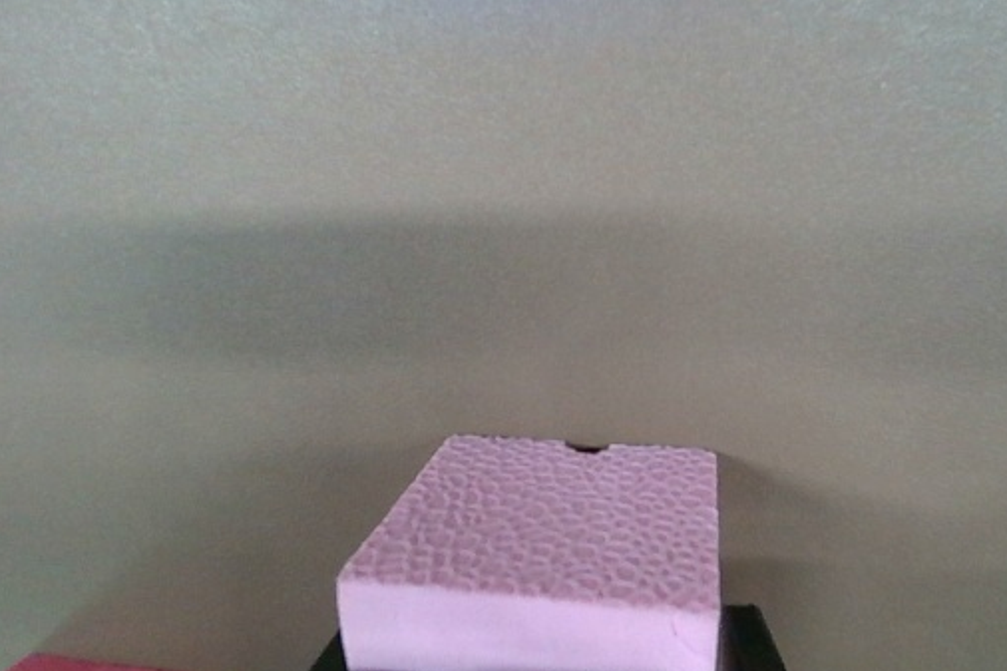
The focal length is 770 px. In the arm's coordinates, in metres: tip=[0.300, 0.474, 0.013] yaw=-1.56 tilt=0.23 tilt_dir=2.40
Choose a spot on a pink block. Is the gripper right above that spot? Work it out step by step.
Pink block: pixel (534, 618)
Where the gripper would land: (556, 632)
Error right in the picture ≈ 0.005 m, ignoring height (the point only appears left of the landing spot because of the viewpoint)
Error up in the picture ≈ 0.029 m
Picture right, in the arm's axes = (cos(yaw), sin(yaw)) = (cos(-1.56), sin(-1.56)) = (0.011, -1.000)
Picture up, in the arm's axes = (-sin(yaw), cos(yaw)) = (1.000, 0.011)
Move = error right × picture right + error up × picture up = 0.005 × (0.011, -1.000) + 0.029 × (1.000, 0.011) = (0.029, -0.005) m
Goal = tip + move = (0.300, 0.474) + (0.029, -0.005) = (0.329, 0.469) m
Distance to move = √(0.029² + (-0.005)²) = 0.029 m
Lined up (within 0.02 m)? 0.029 ≥ 0.02, so no
